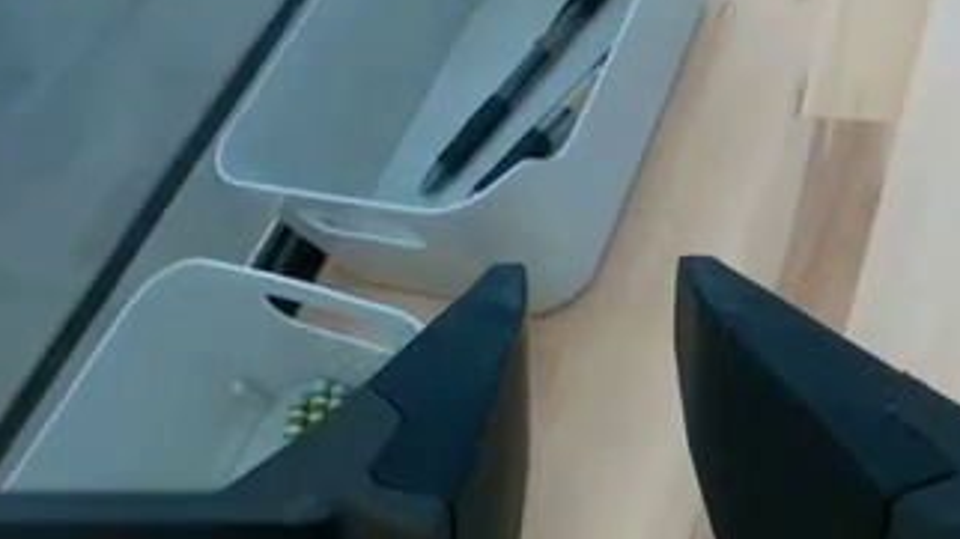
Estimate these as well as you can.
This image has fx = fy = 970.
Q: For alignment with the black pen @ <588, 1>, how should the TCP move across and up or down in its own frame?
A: 2.7 centimeters right and 4.1 centimeters down
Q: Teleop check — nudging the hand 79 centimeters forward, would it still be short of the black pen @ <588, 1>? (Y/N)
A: N
